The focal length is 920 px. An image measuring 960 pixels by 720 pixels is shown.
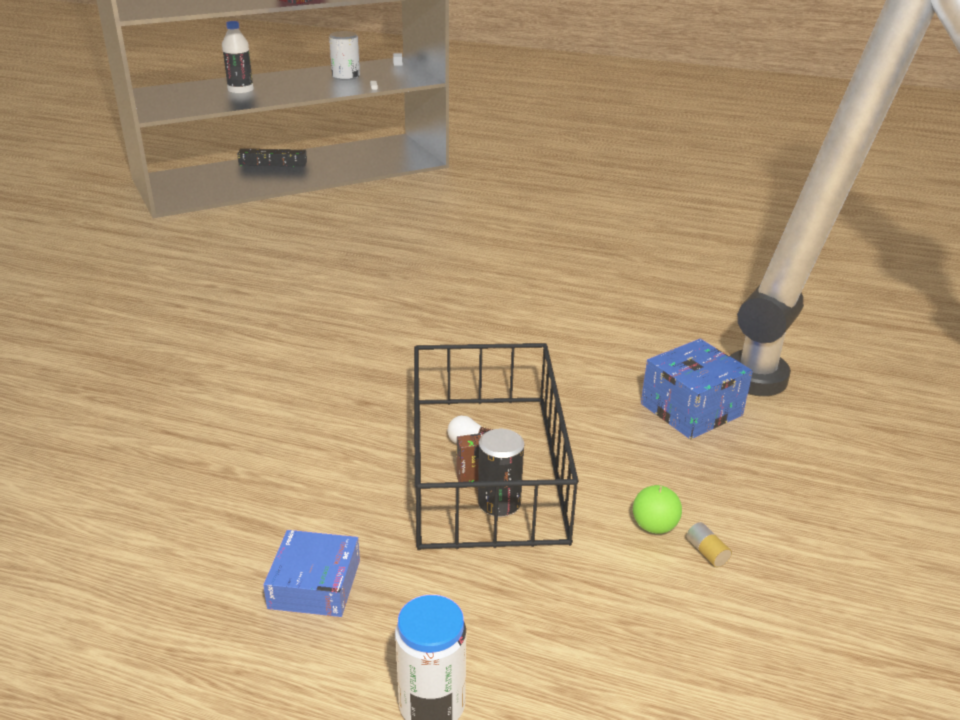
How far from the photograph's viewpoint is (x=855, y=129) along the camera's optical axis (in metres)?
1.383

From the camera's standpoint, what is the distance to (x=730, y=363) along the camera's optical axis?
1581mm

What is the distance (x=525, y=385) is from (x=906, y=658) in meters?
0.761

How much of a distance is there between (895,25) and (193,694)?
1283mm

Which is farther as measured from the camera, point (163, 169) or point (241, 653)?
point (163, 169)

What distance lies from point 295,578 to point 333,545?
7.4cm

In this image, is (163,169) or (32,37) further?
(32,37)

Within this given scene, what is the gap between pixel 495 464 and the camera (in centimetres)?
133.1

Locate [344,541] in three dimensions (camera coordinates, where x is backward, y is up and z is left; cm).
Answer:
(-127.4, -25.0, 18.7)

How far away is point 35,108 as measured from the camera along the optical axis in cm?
294.7

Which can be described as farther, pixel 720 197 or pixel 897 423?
pixel 720 197

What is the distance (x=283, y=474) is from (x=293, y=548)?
0.734 feet

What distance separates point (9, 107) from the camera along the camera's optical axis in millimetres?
2950

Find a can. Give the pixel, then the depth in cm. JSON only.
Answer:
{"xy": [500, 466], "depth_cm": 133.2}

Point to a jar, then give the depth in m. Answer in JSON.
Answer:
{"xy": [431, 659], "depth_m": 1.008}

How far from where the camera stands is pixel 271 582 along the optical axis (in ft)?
3.964

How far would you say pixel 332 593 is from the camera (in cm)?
119.9

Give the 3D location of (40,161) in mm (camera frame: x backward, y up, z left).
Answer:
(-2566, 551, 1220)

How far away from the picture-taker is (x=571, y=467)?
1299mm
